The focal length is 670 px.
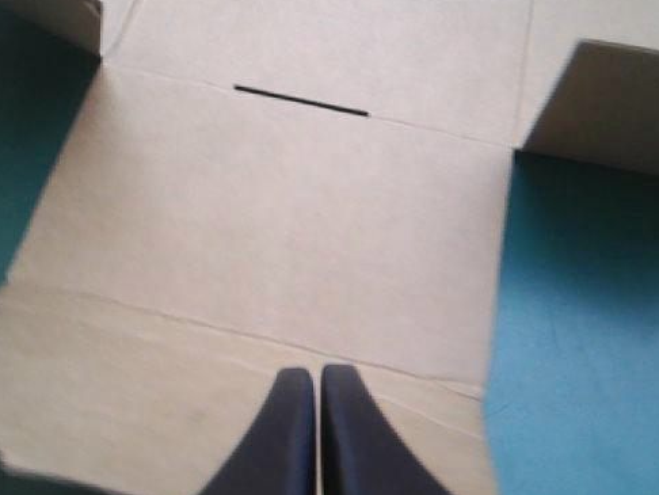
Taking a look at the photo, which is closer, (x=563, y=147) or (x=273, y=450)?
(x=273, y=450)

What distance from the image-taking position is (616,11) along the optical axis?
12.14 inches

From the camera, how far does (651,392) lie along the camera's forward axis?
0.782 ft

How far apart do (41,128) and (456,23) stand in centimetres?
18.4

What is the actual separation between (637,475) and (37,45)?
28.5 centimetres

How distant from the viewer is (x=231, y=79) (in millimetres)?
285

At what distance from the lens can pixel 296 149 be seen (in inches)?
10.71

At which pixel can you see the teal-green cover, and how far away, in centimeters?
[616,395], 23.7 centimeters

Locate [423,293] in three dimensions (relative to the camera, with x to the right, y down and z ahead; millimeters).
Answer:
(35, 17, 249)

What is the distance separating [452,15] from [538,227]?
0.108 metres

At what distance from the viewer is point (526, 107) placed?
0.936 feet

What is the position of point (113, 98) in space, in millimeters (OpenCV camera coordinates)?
(-90, -62, 278)

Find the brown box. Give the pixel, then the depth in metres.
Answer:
(290, 232), 0.257 metres

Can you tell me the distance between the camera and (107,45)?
288mm

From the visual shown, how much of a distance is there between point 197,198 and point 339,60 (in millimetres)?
89

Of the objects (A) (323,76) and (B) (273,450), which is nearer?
(B) (273,450)

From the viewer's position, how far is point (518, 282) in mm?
252

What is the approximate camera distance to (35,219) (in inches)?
10.00
